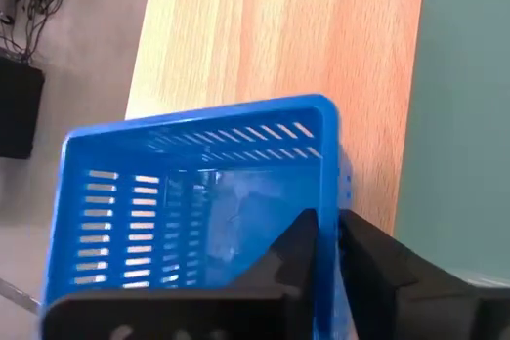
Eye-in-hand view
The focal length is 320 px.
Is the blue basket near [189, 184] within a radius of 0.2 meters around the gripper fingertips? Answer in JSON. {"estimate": true}
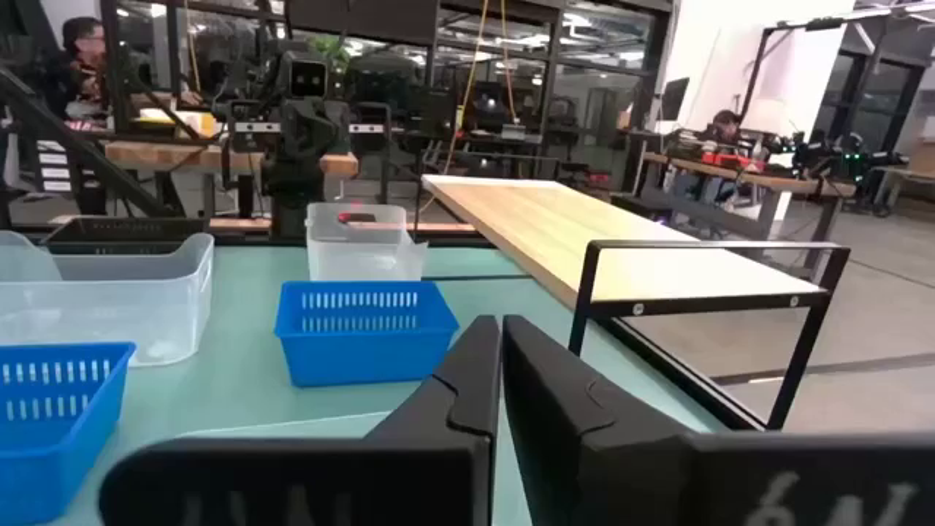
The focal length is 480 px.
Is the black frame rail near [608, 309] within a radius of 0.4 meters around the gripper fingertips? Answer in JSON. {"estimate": true}
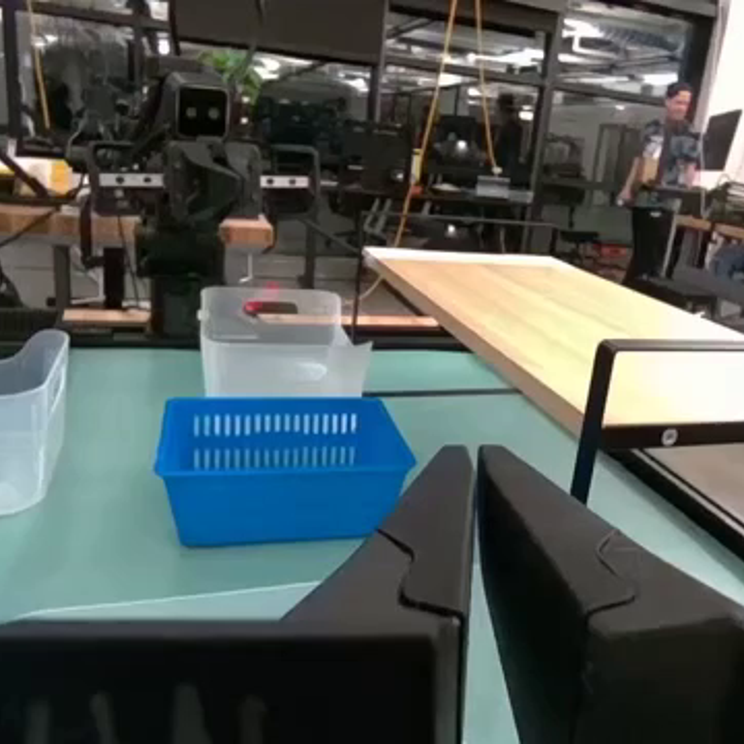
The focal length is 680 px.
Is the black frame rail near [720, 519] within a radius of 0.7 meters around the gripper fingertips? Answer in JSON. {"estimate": true}
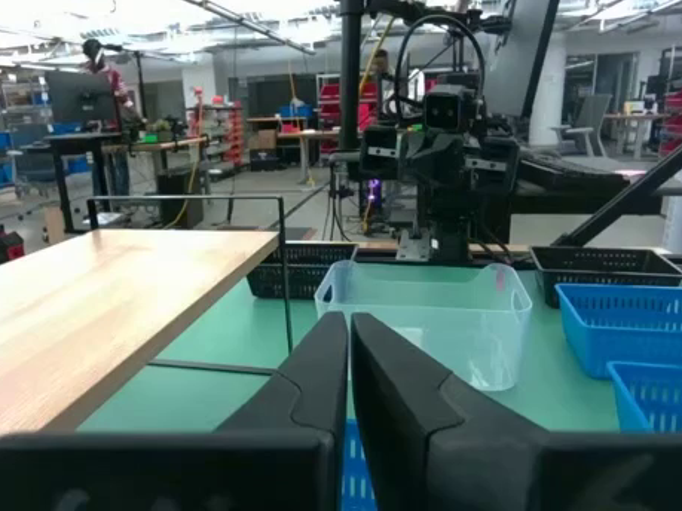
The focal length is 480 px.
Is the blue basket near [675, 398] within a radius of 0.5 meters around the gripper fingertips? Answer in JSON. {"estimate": true}
